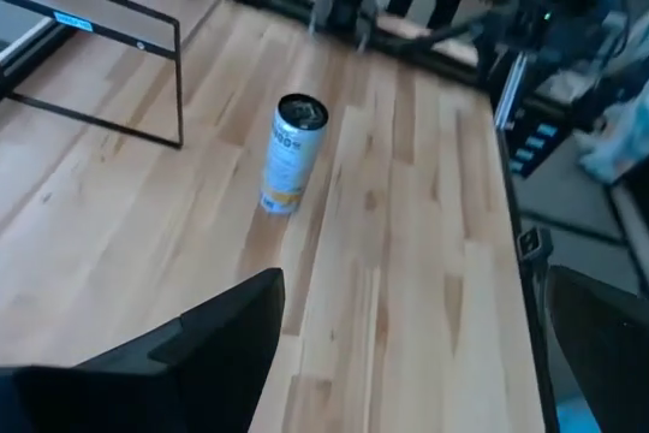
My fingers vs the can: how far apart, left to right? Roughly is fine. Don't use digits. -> nine centimetres to the left
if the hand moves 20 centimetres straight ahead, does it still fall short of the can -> yes
